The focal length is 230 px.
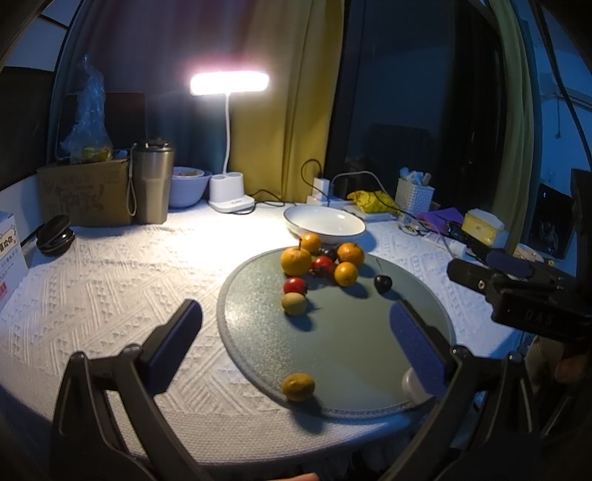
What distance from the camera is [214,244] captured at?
14.48 inches

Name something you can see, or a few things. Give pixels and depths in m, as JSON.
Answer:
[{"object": "round grey mat", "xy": [343, 351], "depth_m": 0.204}, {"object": "dark plum", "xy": [383, 283], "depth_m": 0.293}, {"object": "empty white bowl", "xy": [323, 221], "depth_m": 0.525}, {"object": "greenish fruit", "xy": [293, 303], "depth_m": 0.236}]

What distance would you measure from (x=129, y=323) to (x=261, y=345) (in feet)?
0.47

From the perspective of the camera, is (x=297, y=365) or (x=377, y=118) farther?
(x=377, y=118)

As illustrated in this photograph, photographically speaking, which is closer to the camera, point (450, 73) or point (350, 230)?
point (350, 230)

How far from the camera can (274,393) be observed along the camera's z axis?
0.15 meters

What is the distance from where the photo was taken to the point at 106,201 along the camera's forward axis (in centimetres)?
31.5

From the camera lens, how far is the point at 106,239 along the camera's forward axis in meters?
0.30

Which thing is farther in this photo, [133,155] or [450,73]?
[450,73]

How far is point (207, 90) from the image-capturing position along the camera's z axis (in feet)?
1.09

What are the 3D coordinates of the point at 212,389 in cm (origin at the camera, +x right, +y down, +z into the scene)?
(-6.7, 12.3, 14.8)

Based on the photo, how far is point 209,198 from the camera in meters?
0.55

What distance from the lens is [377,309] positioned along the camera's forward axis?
26.6 cm

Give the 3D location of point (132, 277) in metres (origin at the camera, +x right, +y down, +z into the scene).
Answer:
(-0.217, 0.051, 0.245)

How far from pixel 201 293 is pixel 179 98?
0.51m

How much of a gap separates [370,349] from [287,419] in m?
0.11

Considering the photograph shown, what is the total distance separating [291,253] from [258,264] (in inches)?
2.38

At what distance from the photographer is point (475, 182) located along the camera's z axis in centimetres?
85.5
